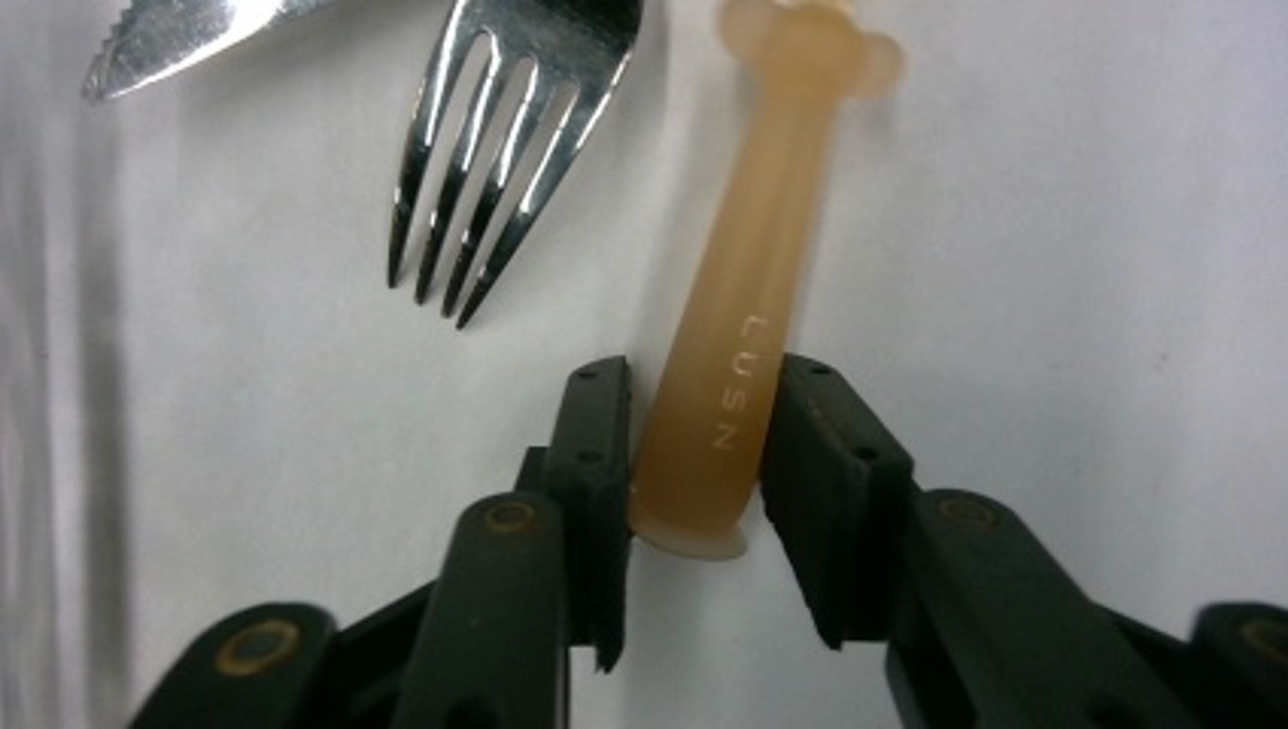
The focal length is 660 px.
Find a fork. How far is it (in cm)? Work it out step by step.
Location: (575, 37)
Endpoints: (419, 87), (563, 172)
Size in pixels = sqrt((563 - 419)^2 + (172 - 87)^2) = 167 px
True size: about 2.3 cm
Distance = focal length * true size / size in pixels = 660 * 2.3 / 167 = 9.1 cm
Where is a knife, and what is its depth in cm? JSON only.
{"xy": [168, 34], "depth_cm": 9.3}
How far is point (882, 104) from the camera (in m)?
0.10
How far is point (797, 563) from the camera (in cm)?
8.3
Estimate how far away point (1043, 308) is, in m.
0.11
